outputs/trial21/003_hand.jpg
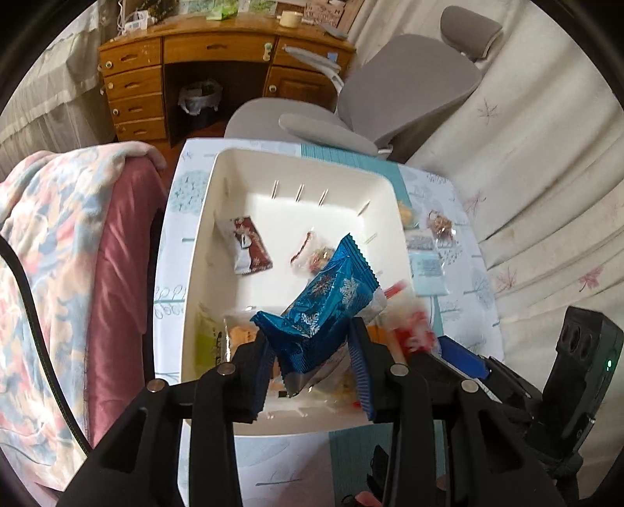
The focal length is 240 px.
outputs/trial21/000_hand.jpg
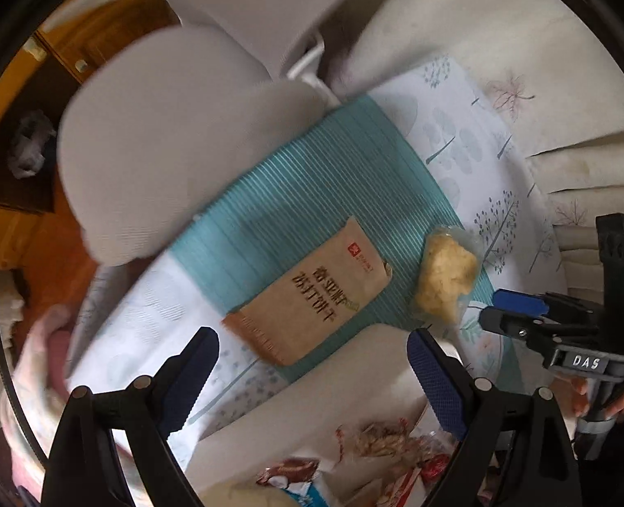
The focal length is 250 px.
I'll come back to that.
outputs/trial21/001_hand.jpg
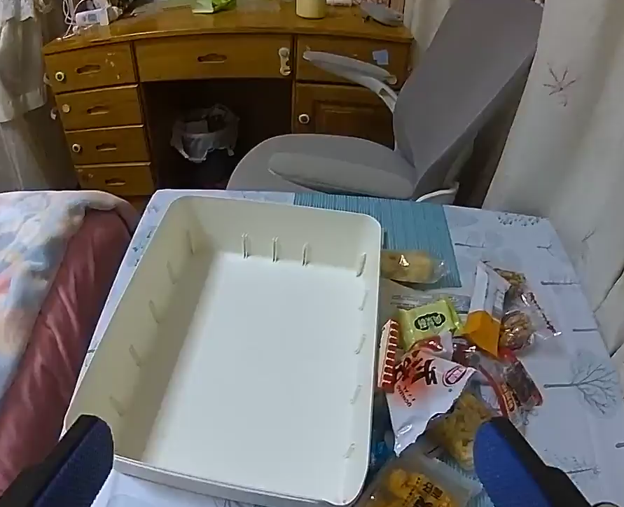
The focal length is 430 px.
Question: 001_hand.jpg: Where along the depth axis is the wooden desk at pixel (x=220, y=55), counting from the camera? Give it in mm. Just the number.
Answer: 1181

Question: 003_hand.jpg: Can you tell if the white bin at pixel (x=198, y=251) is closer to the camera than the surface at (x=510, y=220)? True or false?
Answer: True.

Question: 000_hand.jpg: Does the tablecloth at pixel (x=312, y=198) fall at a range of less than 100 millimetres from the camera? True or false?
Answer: False.

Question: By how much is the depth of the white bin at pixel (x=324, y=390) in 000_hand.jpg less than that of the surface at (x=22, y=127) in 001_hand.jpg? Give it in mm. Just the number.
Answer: 1071

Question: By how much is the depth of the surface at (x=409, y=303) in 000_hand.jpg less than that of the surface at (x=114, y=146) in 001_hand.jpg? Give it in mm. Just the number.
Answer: 1191

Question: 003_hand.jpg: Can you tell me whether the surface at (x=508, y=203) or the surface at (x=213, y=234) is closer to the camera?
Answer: surface at (x=213, y=234)

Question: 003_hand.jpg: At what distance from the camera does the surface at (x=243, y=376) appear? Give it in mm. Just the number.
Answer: 75

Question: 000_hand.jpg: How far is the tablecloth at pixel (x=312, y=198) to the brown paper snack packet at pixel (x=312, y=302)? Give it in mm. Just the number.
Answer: 75

